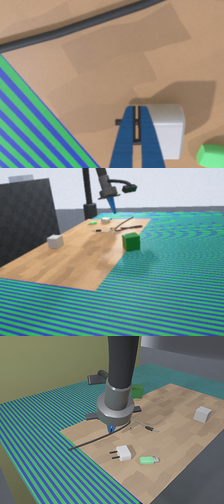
Question: What's the distance to the plug at (x=166, y=128) from the camera position?
1) 16.3 centimetres
2) 11.2 centimetres
3) 5.3 centimetres
4) 7.7 centimetres
Answer: 1

Question: From this vantage point, how far off is the point at (x=156, y=122)?
1) 16.2 centimetres
2) 8.9 centimetres
3) 29.4 centimetres
Answer: 1

Question: Let me know the depth of the point at (x=96, y=94).
1) 29.7 centimetres
2) 50.4 centimetres
3) 85.6 centimetres
4) 17.5 centimetres
Answer: 4

Question: please estimate depth for the point at (x=218, y=45)
1) 114.8 centimetres
2) 57.9 centimetres
3) 29.2 centimetres
4) 14.7 centimetres
Answer: 4

Question: Distance from camera: which is greater, the point at (x=166, y=90) or the point at (x=136, y=19)?
1) the point at (x=136, y=19)
2) the point at (x=166, y=90)
Answer: 2

